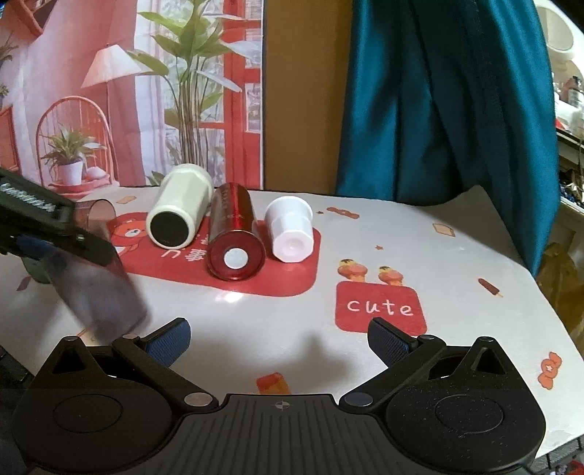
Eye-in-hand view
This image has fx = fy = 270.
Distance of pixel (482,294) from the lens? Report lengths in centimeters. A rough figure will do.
around 27 centimeters
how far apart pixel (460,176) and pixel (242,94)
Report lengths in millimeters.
around 593 millimeters
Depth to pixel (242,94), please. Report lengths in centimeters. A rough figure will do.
around 66 centimeters
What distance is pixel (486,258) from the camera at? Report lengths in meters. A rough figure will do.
around 0.34 meters
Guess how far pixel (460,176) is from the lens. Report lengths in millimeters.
around 451 millimeters
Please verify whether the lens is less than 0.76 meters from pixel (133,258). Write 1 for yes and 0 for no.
1
